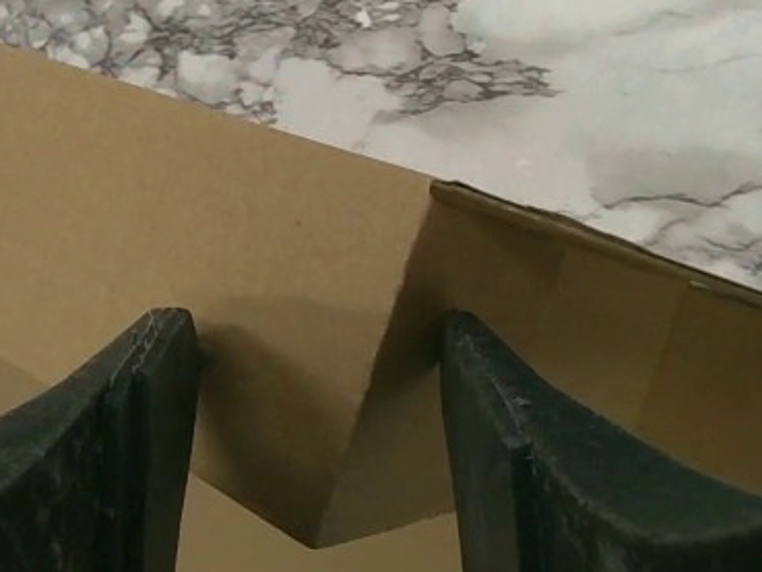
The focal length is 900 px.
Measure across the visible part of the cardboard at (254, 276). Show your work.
True size ≈ 5.8 cm
Edge pixels: (194, 471), (298, 138)
Size in pixels = √((298 - 194)² + (471 - 138)²) = 349 px
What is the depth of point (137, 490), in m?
0.105
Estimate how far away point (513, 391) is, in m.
0.104
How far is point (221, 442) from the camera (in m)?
0.146
